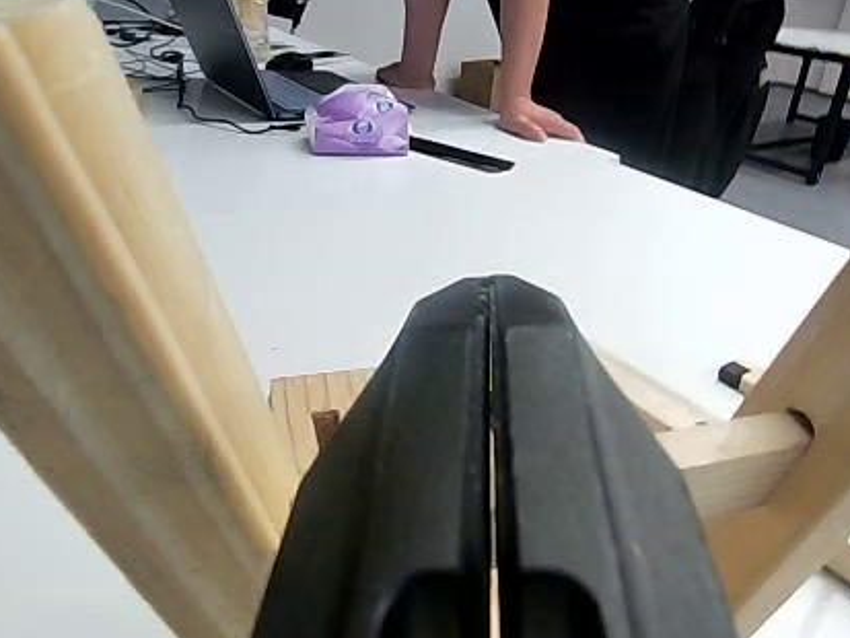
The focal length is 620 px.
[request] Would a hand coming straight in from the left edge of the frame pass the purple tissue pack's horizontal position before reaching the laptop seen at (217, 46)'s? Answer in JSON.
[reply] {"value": "no"}
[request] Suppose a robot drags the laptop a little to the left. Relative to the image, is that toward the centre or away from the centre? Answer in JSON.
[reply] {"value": "away from the centre"}
